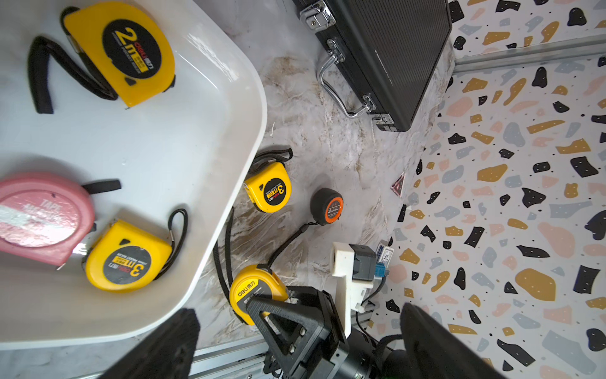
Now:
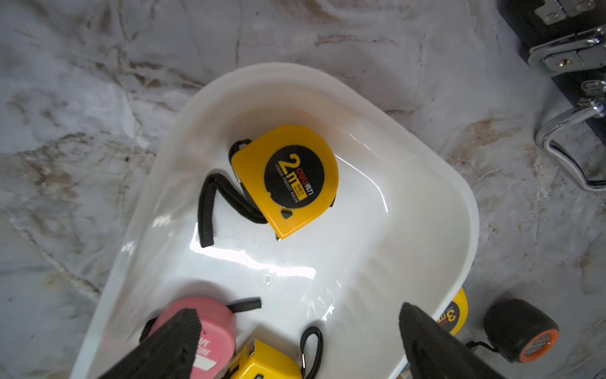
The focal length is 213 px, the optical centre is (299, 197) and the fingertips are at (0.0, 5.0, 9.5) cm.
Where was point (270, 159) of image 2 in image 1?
[106, 27]
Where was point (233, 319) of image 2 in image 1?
[90, 199]
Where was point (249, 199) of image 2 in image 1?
[88, 64]
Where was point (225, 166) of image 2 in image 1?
[55, 32]
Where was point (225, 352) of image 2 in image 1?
[83, 221]
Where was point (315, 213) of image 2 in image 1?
[158, 87]
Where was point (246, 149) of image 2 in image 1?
[79, 13]
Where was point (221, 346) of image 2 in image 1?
[76, 214]
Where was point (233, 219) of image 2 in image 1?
[72, 89]
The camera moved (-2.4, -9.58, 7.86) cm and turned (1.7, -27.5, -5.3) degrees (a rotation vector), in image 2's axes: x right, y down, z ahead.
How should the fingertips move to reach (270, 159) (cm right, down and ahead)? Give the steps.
In image 1: (106, 27)
Lens distortion: small, but non-square pixels can throw off triangulation
Depth by eye ≈ 11.8 cm
Right of the camera ≈ -1.6 cm
Down from the camera ≈ -1.9 cm
From the fingertips = (right, down, depth) - fingertips = (-1.6, -1.9, 11.8) - (0.0, 5.0, 9.5) = (-1.6, -6.9, 2.3) cm
Between the fingers? no
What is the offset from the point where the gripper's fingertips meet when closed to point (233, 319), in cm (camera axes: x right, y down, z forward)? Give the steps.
In image 1: (90, 199)
Lens distortion: small
Without the rotation = (90, 199) rotated by (-1.7, 27.5, 5.3) degrees = (234, 194)
Shift in y = 194 - 319 = -125 px
Pixels from centre = 194 - 197 = -3 px
Depth = (focal length · move down - pixels from centre · move ahead) / shift = (213 · (-9.58) - (-3) · 7.86) / (-125) = (-2040.54 - (-23.58)) / (-125) = -2016.96 / (-125) = 16.1 cm
Right of the camera ≈ -5.0 cm
Down from the camera ≈ 8.6 cm
From the fingertips = (right, down, depth) - fingertips = (-5.0, 8.6, 16.1) - (0.0, 5.0, 9.5) = (-5.0, 3.6, 6.6) cm
Between the fingers? no
